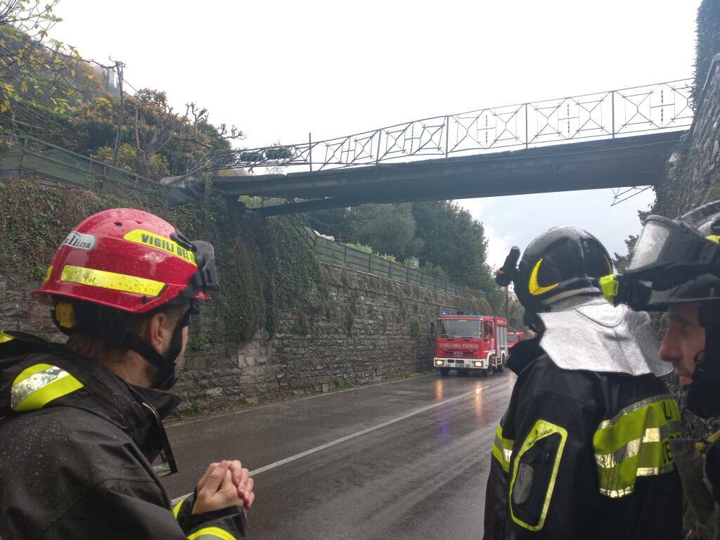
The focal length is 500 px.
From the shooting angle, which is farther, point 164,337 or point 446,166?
point 446,166

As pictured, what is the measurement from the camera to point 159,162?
16828 mm

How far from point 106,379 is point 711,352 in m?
1.70

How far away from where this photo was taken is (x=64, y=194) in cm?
919

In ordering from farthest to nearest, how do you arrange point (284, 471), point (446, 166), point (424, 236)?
point (424, 236)
point (446, 166)
point (284, 471)

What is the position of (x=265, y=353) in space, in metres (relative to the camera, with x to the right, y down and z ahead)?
(-2.72, 2.40, 14.27)

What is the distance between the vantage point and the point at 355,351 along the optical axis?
19.1 metres

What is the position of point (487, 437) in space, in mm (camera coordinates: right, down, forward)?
(2311, 3036, 8977)

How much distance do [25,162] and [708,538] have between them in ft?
34.9

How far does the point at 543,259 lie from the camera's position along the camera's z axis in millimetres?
2164

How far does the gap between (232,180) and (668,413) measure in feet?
43.1

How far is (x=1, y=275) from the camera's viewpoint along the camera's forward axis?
8062mm

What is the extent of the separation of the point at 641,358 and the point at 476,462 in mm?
6056

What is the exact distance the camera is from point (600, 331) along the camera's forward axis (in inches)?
71.1

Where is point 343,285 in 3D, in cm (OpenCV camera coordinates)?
(-63, 58, 1898)

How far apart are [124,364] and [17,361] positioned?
283mm

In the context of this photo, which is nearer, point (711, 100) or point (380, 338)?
point (711, 100)

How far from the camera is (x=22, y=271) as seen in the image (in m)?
8.31

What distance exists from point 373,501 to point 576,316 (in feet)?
13.9

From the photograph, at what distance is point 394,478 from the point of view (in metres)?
6.27

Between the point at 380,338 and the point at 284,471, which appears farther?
the point at 380,338

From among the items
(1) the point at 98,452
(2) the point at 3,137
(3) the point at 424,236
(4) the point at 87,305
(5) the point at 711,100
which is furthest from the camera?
(3) the point at 424,236

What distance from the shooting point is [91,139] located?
63.1 ft
